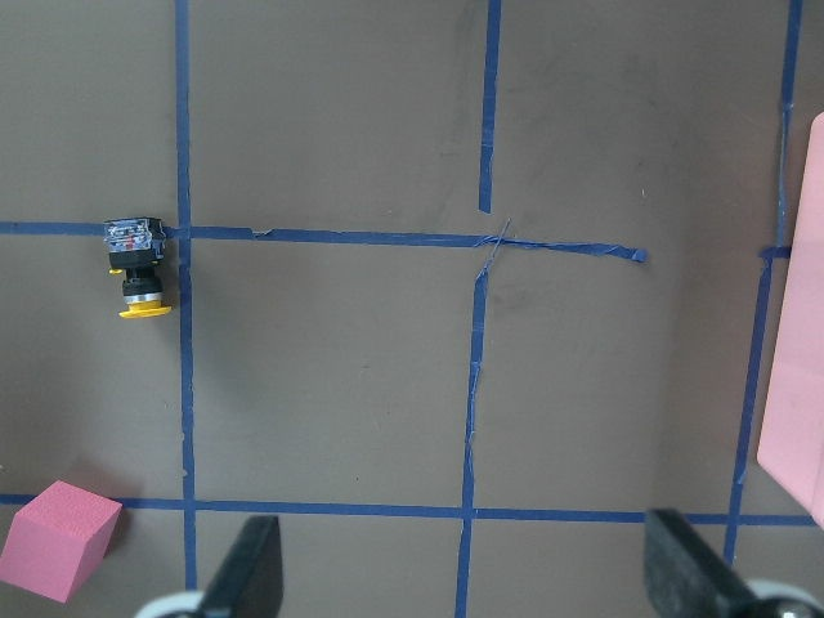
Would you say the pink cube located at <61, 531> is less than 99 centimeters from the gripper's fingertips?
Yes.
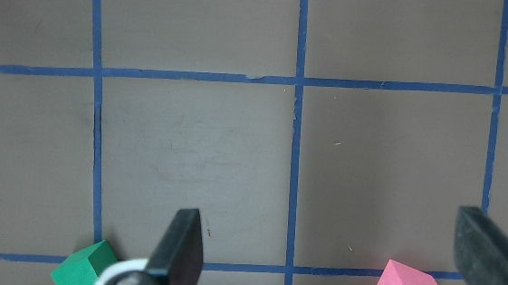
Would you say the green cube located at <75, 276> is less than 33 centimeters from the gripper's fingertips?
No.
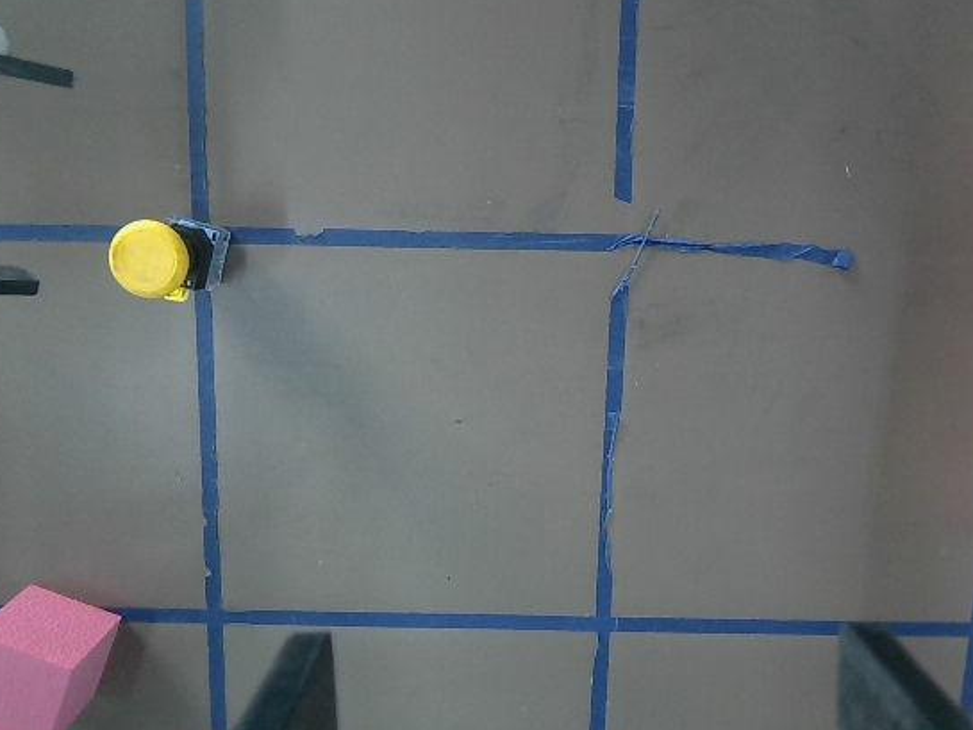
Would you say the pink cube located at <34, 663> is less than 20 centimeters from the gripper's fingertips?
No.
